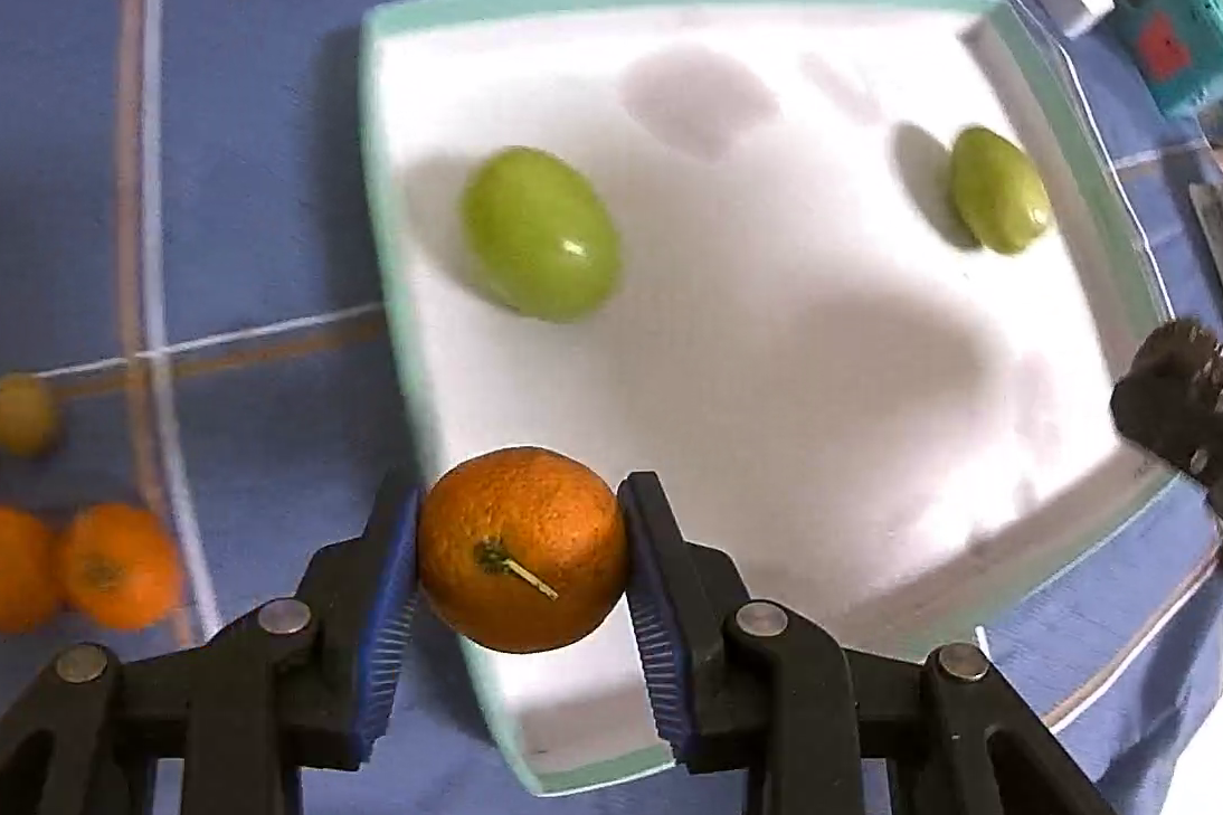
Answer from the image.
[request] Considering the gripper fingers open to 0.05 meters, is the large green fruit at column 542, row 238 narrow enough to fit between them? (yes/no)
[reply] yes
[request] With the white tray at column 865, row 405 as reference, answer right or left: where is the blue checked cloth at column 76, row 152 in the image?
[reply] left
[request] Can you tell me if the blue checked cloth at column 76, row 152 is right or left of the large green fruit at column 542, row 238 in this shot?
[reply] left
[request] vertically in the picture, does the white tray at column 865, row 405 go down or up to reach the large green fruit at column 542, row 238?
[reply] up
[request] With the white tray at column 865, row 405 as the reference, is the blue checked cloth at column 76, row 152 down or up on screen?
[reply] up
